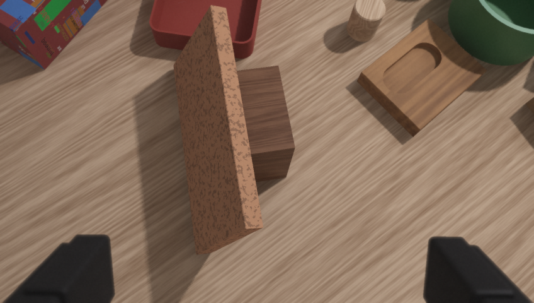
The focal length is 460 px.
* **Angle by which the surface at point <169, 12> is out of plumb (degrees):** 90
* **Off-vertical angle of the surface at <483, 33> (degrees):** 3
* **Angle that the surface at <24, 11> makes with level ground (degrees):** 0
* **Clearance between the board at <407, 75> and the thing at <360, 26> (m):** 0.023
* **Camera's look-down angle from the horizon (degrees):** 70
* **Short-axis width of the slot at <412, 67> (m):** 0.028
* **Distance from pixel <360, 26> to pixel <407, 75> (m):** 0.061
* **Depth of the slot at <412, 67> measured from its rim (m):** 0.006
